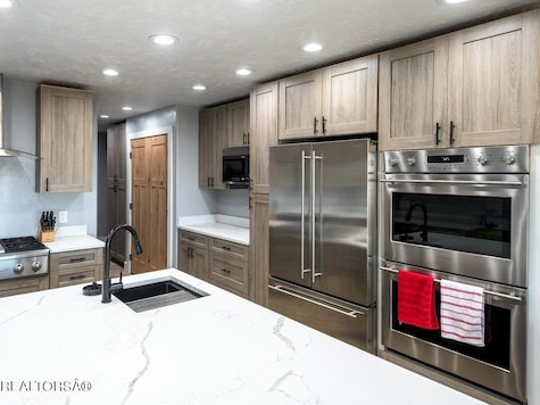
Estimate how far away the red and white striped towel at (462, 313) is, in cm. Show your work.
Edge pixels: (461, 282), (461, 342)
Physical size ~ 32.2 cm
Apparent size = 342 - 282 = 60 px
Focal length ~ 390 px
Distance from the camera = focal length * physical size / apparent size = 390 * 32.2 / 60 = 209.3 cm
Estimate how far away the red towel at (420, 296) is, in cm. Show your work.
Edge pixels: (418, 272), (418, 328)
Physical size ~ 32.8 cm
Apparent size = 328 - 272 = 56 px
Distance from the camera = focal length * physical size / apparent size = 390 * 32.8 / 56 = 228.4 cm
